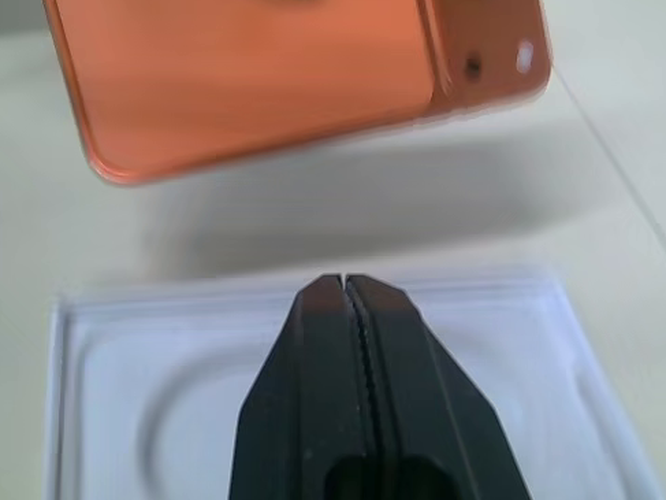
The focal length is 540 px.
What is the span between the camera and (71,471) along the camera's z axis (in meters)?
0.15

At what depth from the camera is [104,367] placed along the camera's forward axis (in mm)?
173

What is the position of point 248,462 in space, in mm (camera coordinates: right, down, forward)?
(-10, 25, 62)

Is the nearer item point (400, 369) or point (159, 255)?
point (400, 369)

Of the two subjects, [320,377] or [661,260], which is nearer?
[320,377]

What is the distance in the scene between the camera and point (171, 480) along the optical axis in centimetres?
15.9

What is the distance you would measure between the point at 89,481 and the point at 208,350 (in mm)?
54

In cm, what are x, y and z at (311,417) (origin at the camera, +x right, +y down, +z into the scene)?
(-0.3, 1.9, 6.1)

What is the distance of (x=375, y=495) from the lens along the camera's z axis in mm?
61

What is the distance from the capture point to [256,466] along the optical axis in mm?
61

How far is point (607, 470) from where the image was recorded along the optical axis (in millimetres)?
196

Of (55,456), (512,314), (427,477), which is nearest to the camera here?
(427,477)

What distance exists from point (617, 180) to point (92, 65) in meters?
0.25

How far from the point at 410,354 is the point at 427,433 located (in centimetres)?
1.2

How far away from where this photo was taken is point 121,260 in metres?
0.20

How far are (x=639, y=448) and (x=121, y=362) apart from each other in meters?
0.19

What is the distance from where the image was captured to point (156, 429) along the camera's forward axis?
0.17 m

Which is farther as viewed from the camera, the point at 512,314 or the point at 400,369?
the point at 512,314

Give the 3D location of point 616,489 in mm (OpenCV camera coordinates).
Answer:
(99, 84, 193)

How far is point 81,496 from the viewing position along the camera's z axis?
0.15m

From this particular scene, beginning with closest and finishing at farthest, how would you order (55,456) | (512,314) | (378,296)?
(378,296)
(55,456)
(512,314)
